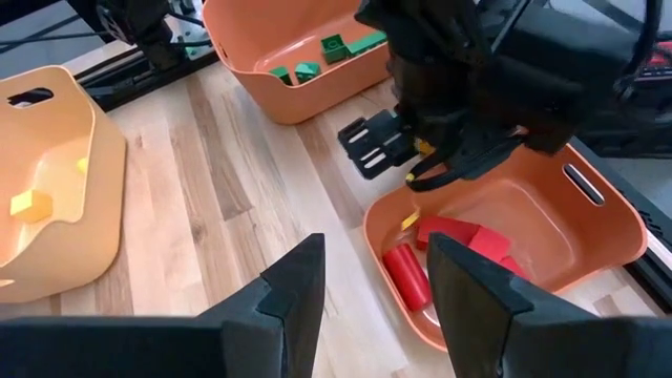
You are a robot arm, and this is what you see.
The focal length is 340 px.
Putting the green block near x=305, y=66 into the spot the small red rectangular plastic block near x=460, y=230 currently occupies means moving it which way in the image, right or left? Right
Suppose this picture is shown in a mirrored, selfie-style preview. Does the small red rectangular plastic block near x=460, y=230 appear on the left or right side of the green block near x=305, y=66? Left
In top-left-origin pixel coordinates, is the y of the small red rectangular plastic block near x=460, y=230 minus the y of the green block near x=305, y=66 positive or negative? Positive
